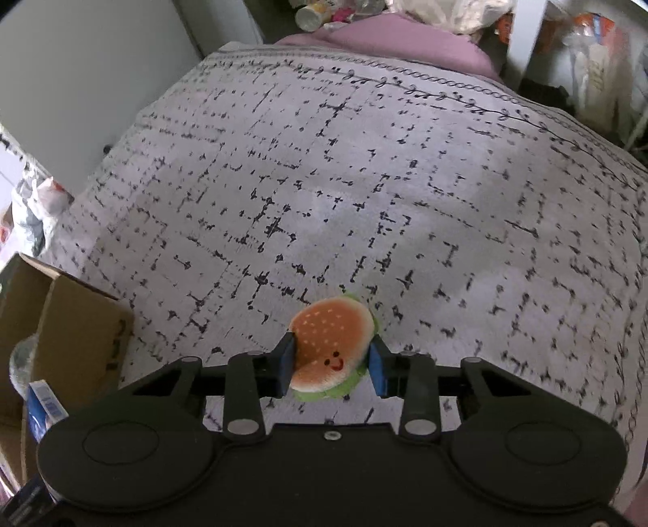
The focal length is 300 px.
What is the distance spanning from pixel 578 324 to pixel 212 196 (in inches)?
12.73

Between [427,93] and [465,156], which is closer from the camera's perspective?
[465,156]

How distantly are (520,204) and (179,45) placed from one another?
4.950 ft

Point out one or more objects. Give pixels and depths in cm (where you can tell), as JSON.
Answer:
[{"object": "tissue pack", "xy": [43, 405]}, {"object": "small plush burger", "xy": [330, 345], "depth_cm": 12.3}, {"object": "patterned bedspread", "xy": [365, 183], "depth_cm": 23.6}, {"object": "purple pillow", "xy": [385, 45], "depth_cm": 33.8}]

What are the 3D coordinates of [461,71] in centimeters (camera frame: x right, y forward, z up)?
(16.5, 30.3, 25.2)

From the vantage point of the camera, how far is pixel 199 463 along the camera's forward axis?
0.043m

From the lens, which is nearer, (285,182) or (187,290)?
(187,290)

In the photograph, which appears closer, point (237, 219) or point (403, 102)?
point (237, 219)

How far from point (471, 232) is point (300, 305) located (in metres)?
0.131

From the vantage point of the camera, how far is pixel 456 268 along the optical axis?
0.622 feet

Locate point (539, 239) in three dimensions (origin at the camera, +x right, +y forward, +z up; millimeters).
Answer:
(155, 189, 21)

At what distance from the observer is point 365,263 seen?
206mm

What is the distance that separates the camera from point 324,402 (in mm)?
168

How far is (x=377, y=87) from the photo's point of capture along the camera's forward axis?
28.0 centimetres

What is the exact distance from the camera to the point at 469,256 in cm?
19.2

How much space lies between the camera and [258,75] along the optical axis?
0.324m

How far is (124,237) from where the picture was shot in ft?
0.887

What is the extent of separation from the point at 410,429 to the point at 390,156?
0.751ft
